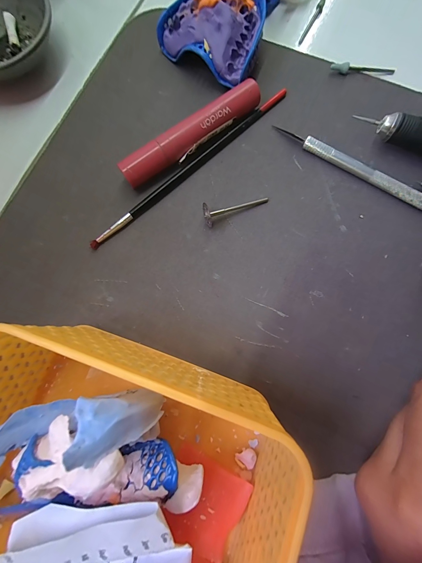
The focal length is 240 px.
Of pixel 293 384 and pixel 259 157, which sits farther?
pixel 259 157

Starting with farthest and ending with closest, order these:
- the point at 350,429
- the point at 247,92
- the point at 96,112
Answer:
the point at 96,112, the point at 247,92, the point at 350,429

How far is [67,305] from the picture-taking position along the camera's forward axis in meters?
0.152

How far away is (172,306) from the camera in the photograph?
15.0 centimetres

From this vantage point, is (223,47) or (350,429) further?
(223,47)

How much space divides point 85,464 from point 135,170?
0.148 meters

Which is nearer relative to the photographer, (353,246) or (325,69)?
(353,246)

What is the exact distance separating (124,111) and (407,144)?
195 millimetres

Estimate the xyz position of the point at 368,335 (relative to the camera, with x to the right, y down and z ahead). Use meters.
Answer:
(0.094, 0.032, 0.143)

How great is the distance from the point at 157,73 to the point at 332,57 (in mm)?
296

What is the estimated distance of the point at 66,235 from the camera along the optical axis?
0.161 m

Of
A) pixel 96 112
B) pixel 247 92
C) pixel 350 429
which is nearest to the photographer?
pixel 350 429

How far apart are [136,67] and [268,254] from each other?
175 mm

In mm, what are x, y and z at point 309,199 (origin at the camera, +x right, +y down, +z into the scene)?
(66, -55, 160)

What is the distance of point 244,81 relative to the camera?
0.159m

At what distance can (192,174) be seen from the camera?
0.543 feet

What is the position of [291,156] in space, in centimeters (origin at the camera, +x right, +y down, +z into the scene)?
(5.5, -8.6, 16.5)

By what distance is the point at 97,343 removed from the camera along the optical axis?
0.108 m

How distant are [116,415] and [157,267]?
0.309ft

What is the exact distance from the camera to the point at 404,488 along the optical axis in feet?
0.288

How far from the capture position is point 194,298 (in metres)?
0.150

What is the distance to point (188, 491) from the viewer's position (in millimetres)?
96

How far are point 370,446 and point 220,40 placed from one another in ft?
0.872
